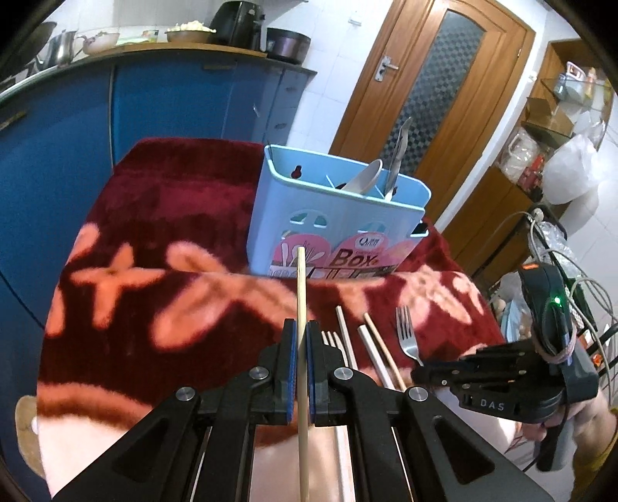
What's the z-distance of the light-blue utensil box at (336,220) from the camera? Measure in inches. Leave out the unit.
7.4

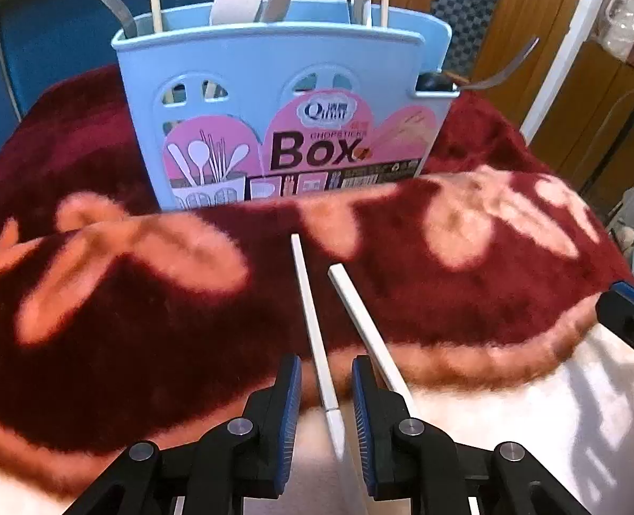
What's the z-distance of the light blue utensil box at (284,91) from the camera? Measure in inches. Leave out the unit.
5.5

